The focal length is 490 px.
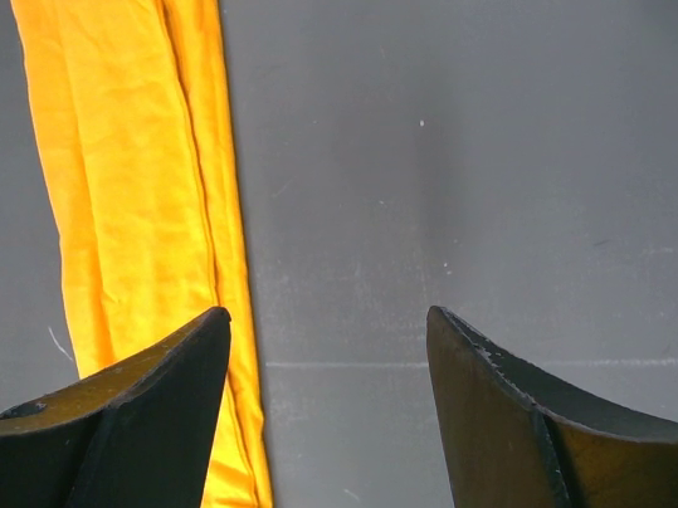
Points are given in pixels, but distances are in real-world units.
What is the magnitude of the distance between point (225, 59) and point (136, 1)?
2.78 inches

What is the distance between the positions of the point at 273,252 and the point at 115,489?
262mm

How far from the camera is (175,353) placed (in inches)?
4.02

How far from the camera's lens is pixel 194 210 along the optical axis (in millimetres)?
328

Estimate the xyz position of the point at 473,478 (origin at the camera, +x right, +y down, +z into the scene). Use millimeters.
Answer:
(28, 46, 101)

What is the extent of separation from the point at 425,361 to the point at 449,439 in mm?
186

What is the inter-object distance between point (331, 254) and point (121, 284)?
0.159 metres

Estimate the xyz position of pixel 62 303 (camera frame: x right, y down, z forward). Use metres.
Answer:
(-0.225, 0.040, 0.398)

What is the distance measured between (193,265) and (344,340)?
112 mm

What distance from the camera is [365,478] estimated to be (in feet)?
1.068

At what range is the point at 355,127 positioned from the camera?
0.302 meters

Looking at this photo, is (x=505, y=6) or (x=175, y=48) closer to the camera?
(x=505, y=6)

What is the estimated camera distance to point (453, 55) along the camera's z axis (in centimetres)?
27.8

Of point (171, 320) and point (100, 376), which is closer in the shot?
point (100, 376)

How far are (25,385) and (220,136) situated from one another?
291 millimetres

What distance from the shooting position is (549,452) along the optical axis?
0.066m

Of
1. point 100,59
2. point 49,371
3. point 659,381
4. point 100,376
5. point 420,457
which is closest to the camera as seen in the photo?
point 100,376

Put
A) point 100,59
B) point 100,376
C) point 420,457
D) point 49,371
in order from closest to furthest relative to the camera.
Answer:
1. point 100,376
2. point 420,457
3. point 100,59
4. point 49,371

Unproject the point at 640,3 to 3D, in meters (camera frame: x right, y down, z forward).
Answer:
(0.153, -0.127, 0.245)

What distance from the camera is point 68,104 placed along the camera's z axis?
1.186 ft

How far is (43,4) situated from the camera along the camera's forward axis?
1.170 feet

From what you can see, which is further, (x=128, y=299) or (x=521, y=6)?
(x=128, y=299)

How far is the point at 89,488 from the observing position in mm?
64
